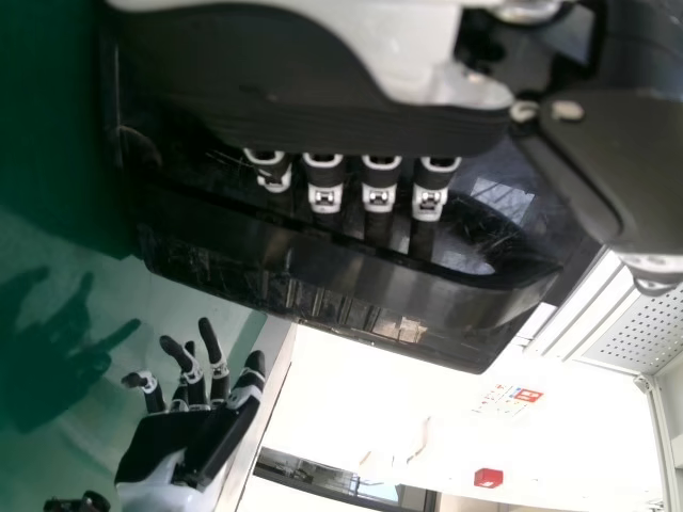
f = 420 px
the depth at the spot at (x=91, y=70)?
about 17.2 cm
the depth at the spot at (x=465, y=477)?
about 126.6 cm
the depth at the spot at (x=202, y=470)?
about 20.2 cm
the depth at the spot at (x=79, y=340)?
about 23.1 cm
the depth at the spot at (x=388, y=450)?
about 129.7 cm
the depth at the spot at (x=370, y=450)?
about 131.6 cm
